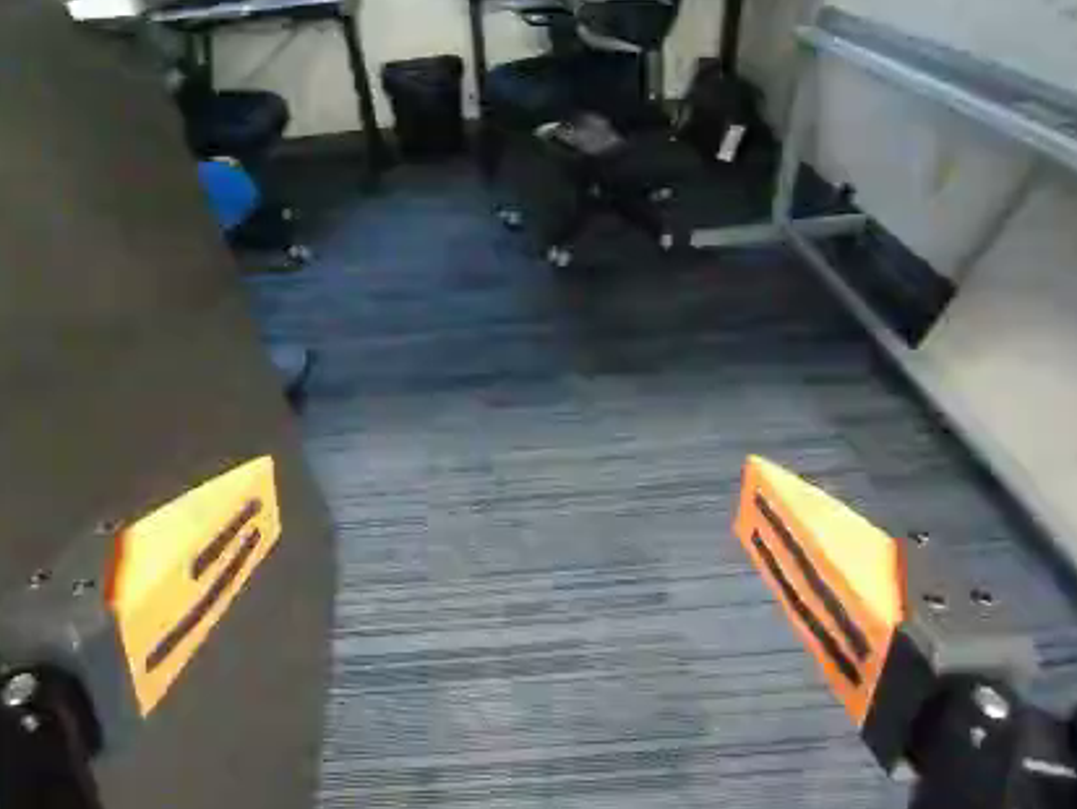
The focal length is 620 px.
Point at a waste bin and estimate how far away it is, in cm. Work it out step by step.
Pixel: (426, 87)
Edges: (422, 58), (422, 157)
Size in the image = 157 − 58 = 99 px
Real size ≈ 43.1 cm
Distance = focal length × real size ÷ size in the image = 620 × 43.1 ÷ 99 = 269.9 cm
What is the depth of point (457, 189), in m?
2.657
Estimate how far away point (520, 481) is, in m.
1.342
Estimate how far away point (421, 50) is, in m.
2.911
